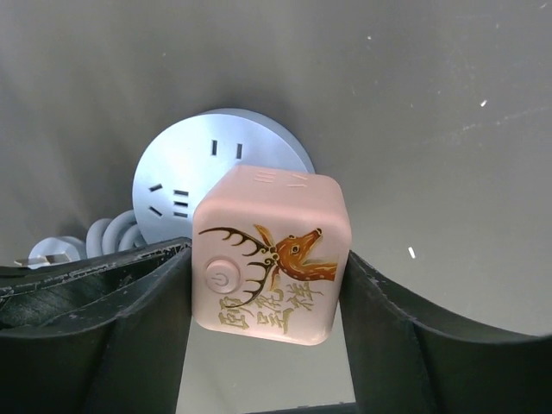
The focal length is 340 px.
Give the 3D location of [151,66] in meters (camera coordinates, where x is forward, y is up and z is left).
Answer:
(0.190, 0.081, 0.071)

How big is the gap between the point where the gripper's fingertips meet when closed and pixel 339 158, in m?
0.077

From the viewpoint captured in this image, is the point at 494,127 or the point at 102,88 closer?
the point at 494,127

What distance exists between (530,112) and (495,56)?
0.034 metres

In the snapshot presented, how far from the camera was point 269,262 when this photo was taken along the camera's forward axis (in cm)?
12.3

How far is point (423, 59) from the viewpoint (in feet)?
0.552

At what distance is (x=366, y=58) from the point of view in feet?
0.564

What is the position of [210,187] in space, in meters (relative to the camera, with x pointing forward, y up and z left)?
(0.178, 0.012, 0.034)

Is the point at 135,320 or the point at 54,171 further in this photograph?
the point at 54,171

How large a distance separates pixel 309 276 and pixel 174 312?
0.048m

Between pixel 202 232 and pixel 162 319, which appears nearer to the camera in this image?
pixel 162 319

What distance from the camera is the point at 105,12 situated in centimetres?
18.3

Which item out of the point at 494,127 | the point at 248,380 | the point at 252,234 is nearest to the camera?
the point at 252,234

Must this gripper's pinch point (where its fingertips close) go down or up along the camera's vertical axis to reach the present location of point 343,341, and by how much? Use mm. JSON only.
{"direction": "down", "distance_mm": 74}

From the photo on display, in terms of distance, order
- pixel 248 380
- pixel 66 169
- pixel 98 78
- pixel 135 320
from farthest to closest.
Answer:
pixel 248 380 > pixel 66 169 > pixel 98 78 > pixel 135 320

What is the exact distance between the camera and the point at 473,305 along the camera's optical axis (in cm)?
21.3

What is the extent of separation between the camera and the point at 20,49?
0.198m

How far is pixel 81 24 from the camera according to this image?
0.187 metres

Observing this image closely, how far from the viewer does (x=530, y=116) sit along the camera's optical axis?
0.557ft

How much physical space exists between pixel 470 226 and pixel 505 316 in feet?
0.226

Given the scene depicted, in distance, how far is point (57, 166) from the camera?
224mm

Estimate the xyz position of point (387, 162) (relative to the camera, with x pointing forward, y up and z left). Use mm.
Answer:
(189, 27, -63)

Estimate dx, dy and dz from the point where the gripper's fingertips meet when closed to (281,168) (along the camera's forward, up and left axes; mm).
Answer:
(21, 41, -7)

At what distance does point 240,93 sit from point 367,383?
0.154m

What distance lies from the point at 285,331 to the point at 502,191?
0.475 ft

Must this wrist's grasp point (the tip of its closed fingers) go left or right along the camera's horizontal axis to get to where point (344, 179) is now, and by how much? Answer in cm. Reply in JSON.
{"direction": "right", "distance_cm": 4.4}

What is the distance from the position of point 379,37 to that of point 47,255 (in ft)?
0.790
